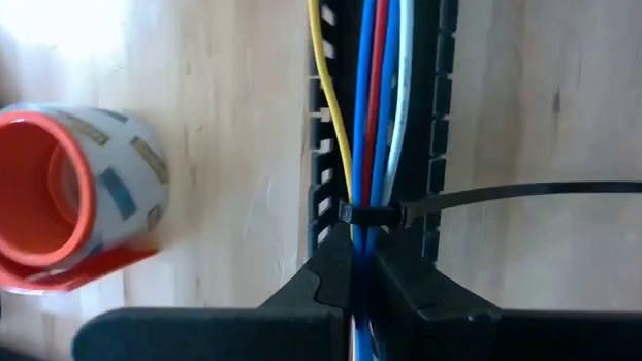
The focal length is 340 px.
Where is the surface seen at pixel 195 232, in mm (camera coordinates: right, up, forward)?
(-81, -34, 217)

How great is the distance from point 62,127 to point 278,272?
137 mm

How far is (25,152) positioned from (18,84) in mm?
93

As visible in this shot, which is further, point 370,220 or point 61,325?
point 61,325

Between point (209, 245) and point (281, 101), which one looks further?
point (209, 245)

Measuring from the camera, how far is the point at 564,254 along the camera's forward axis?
6.11 inches

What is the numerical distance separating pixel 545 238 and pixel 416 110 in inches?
3.43

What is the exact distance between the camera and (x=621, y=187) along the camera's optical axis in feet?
0.464

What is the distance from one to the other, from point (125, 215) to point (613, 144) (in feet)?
0.807

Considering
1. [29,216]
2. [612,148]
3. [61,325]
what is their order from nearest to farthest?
[612,148] → [29,216] → [61,325]

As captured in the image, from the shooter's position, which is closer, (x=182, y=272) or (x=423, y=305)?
(x=423, y=305)

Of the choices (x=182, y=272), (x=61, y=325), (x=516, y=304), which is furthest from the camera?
(x=61, y=325)

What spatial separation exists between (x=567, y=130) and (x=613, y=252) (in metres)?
0.060

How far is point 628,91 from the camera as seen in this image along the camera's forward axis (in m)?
0.138

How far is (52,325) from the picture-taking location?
278 millimetres

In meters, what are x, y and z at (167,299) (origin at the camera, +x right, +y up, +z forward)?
(-0.108, -0.084, 0.234)

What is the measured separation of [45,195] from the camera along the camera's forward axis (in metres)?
0.200

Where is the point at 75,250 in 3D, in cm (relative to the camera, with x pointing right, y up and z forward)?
(-12.8, -3.6, 17.4)

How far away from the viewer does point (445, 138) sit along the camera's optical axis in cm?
15.8

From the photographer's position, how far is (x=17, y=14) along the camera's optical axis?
232mm

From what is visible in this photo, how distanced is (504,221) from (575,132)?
0.050 meters

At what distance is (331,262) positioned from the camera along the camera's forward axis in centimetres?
7.5

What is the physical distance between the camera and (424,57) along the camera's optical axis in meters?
0.145
